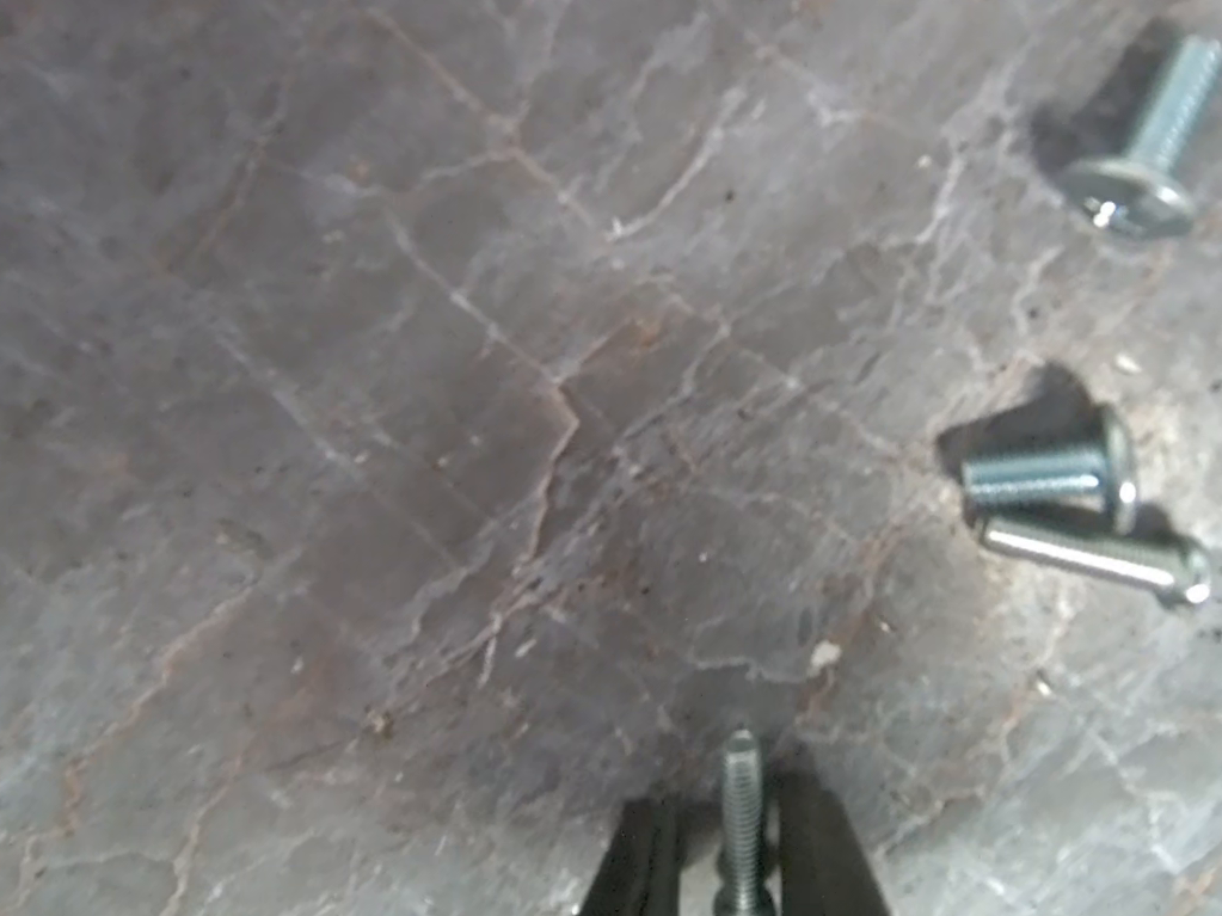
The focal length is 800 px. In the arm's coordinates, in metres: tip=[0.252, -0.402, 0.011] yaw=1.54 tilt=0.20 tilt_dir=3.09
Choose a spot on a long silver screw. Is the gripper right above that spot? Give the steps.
Long silver screw: pixel (742, 905)
Going straight down, the gripper lands at: (716, 849)
Gap right in the picture ≈ 0.002 m
Gap up in the picture ≈ -0.006 m
Picture right, in the arm's axes = (cos(yaw), sin(yaw)) = (cos(1.54), sin(1.54)) = (0.031, 1.000)
Picture up, in the arm's axes = (-sin(yaw), cos(yaw)) = (-1.000, 0.031)
Move = gap right × picture right + gap up × picture up = 0.002 × (0.031, 1.000) + (-0.006) × (-1.000, 0.031) = (0.006, 0.002) m
Goal = tip + move = (0.252, -0.402) + (0.006, 0.002) = (0.258, -0.400) m
Length of the move = √(0.006² + 0.002²) = 0.006 m
Lined up (within 0.02 m)? 0.006 < 0.02, so yes
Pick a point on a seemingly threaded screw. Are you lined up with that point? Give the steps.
Seemingly threaded screw: pixel (1164, 567)
Going straight down, the gripper lands at: (716, 849)
Gap right in the picture ≈ 0.045 m
Gap up in the picture ≈ 0.036 m
Picture right, in the arm's axes = (cos(yaw), sin(yaw)) = (cos(1.54), sin(1.54)) = (0.031, 1.000)
Picture up, in the arm's axes = (-sin(yaw), cos(yaw)) = (-1.000, 0.031)
Move = gap right × picture right + gap up × picture up = 0.045 × (0.031, 1.000) + 0.036 × (-1.000, 0.031) = (-0.035, 0.046) m
Goal = tip + move = (0.252, -0.402) + (-0.035, 0.046) = (0.217, -0.356) m
Length of the move = √((-0.035)² + 0.046²) = 0.058 m
Lined up (within 0.02 m)? 0.058 ≥ 0.02, so no
